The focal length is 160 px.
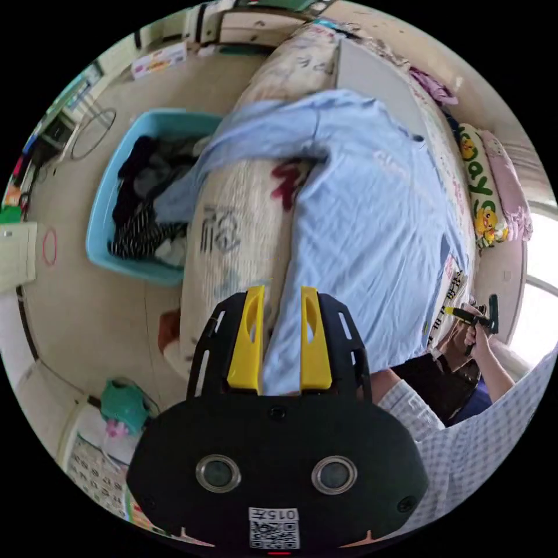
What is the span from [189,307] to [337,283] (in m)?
0.264

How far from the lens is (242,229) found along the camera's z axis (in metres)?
0.239

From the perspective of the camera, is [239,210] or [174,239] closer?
[239,210]

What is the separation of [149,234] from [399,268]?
784mm

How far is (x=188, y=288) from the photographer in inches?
10.04

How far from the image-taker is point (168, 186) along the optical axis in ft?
1.372

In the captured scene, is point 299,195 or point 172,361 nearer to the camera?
point 299,195

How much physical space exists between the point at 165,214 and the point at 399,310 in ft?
2.502

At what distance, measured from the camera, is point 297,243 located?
24.9cm

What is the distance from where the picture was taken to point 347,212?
0.265 m

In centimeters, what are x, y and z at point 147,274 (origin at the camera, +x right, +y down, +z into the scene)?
(-40.2, -3.0, 39.5)

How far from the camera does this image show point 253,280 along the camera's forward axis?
0.837 ft

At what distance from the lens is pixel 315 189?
235mm

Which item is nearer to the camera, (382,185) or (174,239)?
(382,185)

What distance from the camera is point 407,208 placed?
12.55 inches

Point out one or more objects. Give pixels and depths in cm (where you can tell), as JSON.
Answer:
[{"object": "grey mat", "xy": [365, 75]}, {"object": "light blue long sleeve shirt", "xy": [360, 221], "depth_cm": 27.7}, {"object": "quilted printed cover", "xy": [244, 232], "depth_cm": 24.1}, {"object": "duck pillow", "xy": [482, 186]}]

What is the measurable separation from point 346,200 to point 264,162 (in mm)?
160

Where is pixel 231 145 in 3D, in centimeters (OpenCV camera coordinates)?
(-8.8, -24.7, 21.7)
